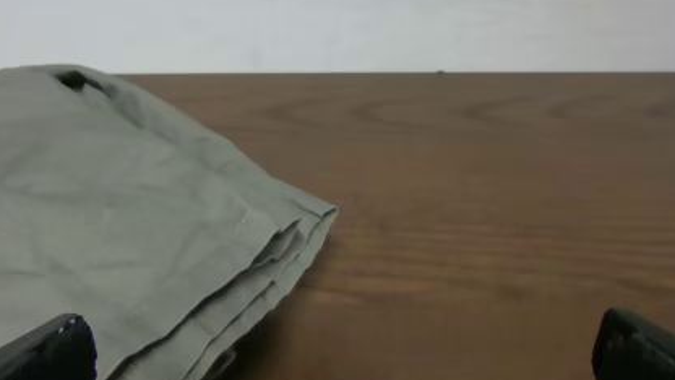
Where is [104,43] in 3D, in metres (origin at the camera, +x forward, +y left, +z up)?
(0.572, 0.259, 0.163)

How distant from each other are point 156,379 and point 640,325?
0.16 meters

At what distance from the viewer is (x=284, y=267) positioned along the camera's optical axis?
274 mm

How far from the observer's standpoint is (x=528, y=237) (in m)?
0.38

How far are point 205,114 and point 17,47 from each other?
0.816ft

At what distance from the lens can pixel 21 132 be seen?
27.4 centimetres

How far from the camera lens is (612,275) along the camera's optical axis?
34.6 cm

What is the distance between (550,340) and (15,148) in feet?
1.00

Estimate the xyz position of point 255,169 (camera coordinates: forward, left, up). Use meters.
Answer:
(0.313, 0.049, 0.012)

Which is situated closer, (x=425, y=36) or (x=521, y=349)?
(x=521, y=349)

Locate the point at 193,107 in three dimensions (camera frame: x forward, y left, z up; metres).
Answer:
(0.528, 0.145, 0.083)

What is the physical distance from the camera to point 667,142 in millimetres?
487

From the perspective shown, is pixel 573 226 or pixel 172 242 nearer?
pixel 172 242

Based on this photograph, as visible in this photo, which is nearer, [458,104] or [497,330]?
[497,330]

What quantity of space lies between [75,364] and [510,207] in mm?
358

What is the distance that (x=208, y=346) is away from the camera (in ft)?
0.69

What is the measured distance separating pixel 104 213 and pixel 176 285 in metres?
0.05

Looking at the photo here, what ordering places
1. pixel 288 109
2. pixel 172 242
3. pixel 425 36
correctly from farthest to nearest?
pixel 425 36, pixel 288 109, pixel 172 242

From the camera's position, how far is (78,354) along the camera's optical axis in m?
0.09

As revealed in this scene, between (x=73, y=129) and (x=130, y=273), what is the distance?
0.11 metres

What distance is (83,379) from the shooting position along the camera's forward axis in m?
0.09

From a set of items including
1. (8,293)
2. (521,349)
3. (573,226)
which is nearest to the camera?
(8,293)

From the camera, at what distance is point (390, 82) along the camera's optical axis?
1.932 feet
